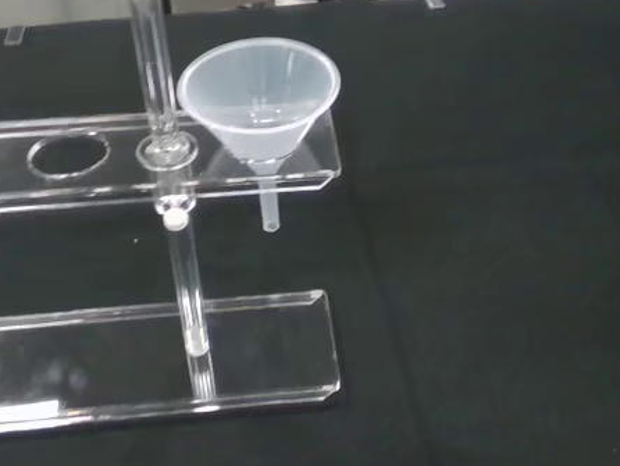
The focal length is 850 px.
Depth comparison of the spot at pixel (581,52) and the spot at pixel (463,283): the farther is the spot at pixel (581,52).
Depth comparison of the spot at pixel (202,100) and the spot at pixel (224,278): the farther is the spot at pixel (224,278).
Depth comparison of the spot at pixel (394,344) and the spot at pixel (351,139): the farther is the spot at pixel (351,139).
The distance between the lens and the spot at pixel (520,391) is 0.586 meters.
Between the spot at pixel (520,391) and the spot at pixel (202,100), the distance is 0.295 meters.
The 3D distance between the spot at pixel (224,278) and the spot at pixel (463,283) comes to 0.188 meters.
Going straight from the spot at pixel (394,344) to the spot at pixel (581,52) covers 0.476 meters.
